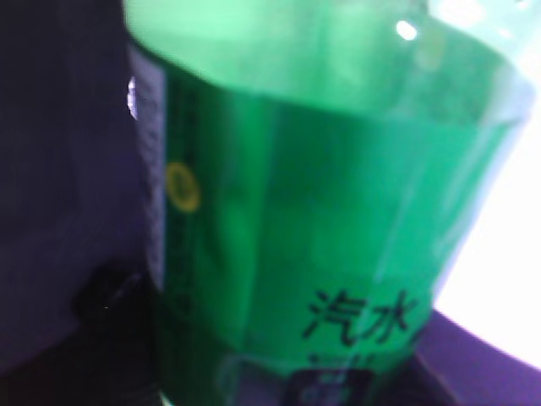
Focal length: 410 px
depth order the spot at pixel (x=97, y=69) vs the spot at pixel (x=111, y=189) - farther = The spot at pixel (x=111, y=189)
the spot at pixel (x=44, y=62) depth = 0.23 metres
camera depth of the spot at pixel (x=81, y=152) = 0.28 metres
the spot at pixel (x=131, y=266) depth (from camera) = 0.39 metres
